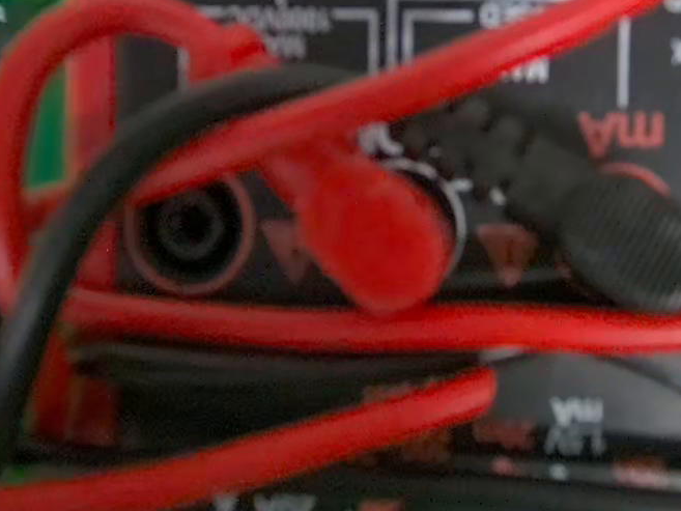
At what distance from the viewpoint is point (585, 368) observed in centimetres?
5.8

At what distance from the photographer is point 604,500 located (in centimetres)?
5.6

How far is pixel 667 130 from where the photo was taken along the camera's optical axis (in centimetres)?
5.7

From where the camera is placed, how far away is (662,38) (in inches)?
2.24

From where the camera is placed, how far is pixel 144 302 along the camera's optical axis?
0.066 m

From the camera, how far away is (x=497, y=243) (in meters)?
0.060

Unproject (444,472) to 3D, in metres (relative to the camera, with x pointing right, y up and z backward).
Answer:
(0.009, -0.017, -0.060)

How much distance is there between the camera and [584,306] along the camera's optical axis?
0.058 metres

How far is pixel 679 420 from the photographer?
5.7 cm

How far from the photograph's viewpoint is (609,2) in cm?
5.1

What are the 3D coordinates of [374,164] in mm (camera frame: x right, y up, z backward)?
(3, 7, -59)

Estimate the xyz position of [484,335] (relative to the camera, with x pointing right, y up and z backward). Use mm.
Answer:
(12, -6, -58)
